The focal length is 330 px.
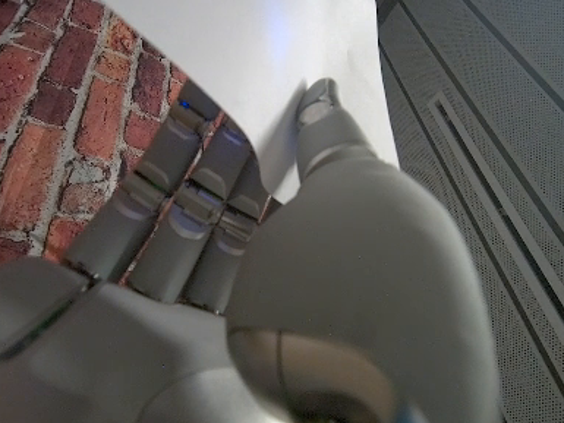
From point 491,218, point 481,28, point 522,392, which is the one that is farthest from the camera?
point 481,28

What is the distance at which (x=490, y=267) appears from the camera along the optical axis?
4.148 feet

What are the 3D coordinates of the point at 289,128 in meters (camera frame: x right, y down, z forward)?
(0.002, -0.028, 0.120)

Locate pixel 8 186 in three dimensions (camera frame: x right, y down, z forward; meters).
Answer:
(-0.347, -0.029, 0.376)

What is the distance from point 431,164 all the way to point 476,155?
19.0cm

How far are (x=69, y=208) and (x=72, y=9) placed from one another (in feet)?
1.536

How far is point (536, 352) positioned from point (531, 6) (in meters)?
1.142

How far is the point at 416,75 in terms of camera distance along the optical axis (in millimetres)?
1768

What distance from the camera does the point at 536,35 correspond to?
4.356 feet

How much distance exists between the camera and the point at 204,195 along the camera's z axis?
0.111m

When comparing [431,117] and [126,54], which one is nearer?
[126,54]

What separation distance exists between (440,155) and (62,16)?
1456 millimetres

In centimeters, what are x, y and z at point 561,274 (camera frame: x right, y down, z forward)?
(83.3, 18.0, 109.8)

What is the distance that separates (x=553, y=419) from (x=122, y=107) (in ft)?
4.485

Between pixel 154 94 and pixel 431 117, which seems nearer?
pixel 154 94

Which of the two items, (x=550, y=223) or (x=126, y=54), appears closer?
(x=126, y=54)

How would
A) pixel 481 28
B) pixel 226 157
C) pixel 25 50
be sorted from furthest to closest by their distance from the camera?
pixel 481 28 > pixel 25 50 > pixel 226 157

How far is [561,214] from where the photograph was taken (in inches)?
44.70

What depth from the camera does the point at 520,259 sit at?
119.3 cm

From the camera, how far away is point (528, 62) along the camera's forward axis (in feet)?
4.365

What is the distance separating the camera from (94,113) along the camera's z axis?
1.692ft

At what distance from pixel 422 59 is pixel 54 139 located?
5.799 ft

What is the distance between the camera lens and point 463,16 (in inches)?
63.44
